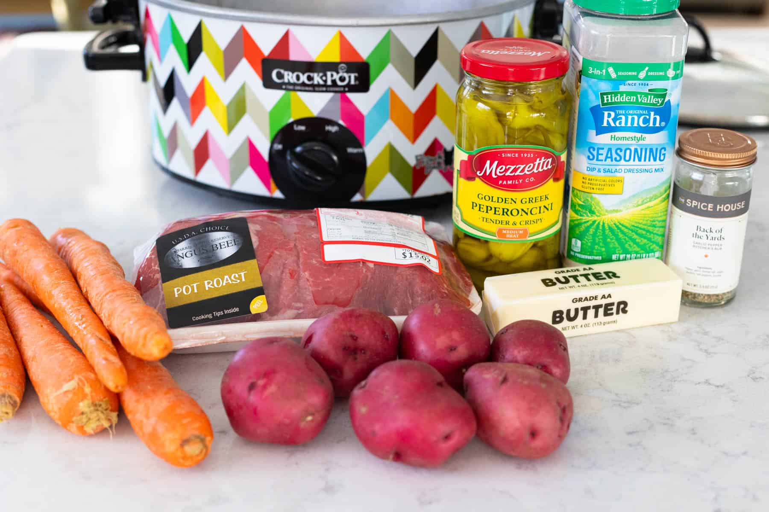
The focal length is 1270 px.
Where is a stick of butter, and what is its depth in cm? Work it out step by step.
Location: (586, 297)
Endpoints: (483, 301), (680, 292)
Apparent size = sqrt((680 - 483)**2 + (301 - 292)**2) = 197 px
Real size ~ 12.6 cm
Depth = focal length * real size / apparent size = 1270 * 12.6 / 197 = 81.2 cm
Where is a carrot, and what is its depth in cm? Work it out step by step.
Location: (113, 295)
Endpoints: (61, 229), (162, 357)
Apparent size = sqrt((162 - 61)**2 + (357 - 229)**2) = 163 px
Real size ~ 10.0 cm
Depth = focal length * real size / apparent size = 1270 * 10.0 / 163 = 77.9 cm
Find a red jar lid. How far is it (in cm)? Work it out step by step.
Location: (515, 59)
Endpoints: (461, 57), (568, 61)
Apparent size = sqrt((568 - 461)**2 + (61 - 57)**2) = 107 px
Real size ~ 6.6 cm
Depth = focal length * real size / apparent size = 1270 * 6.6 / 107 = 78.3 cm
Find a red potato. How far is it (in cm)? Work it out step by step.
Location: (410, 414)
Endpoints: (353, 393), (471, 437)
Apparent size = sqrt((471 - 353)**2 + (437 - 393)**2) = 126 px
Real size ~ 6.8 cm
Depth = focal length * real size / apparent size = 1270 * 6.8 / 126 = 68.5 cm
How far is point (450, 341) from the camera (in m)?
0.740
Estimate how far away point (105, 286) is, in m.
0.792
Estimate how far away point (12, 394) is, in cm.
73.5
